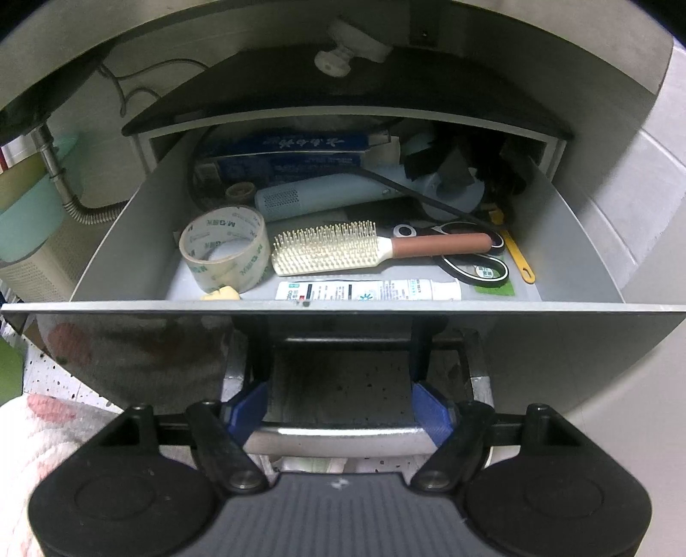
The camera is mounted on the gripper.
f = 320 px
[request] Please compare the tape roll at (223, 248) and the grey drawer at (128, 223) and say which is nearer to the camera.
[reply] grey drawer
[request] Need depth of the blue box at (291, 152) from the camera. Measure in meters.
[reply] 0.329
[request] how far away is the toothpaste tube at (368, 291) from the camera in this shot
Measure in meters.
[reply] 0.284
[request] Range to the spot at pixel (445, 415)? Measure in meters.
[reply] 0.091
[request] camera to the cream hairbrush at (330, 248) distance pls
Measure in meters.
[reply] 0.294
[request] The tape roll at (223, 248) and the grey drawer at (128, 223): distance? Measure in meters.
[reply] 0.112
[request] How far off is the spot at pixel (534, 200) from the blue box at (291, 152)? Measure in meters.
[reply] 0.273
